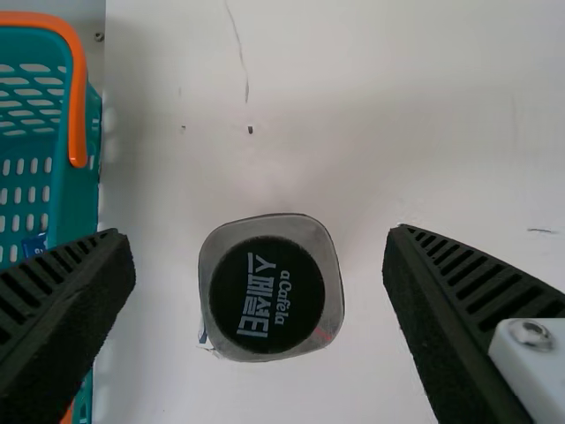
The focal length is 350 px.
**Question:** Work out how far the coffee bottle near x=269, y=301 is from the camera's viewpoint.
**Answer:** I'd say 10.7 cm.

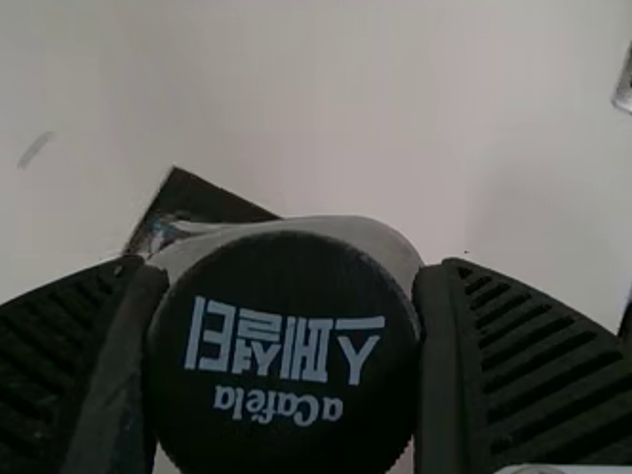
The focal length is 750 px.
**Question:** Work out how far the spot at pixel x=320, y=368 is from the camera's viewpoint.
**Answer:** I'd say 10.5 cm.

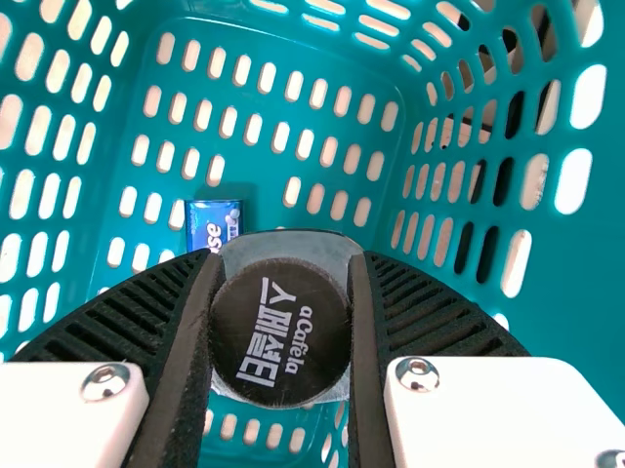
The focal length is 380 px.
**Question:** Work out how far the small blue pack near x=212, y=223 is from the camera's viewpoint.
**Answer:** I'd say 25.0 cm.

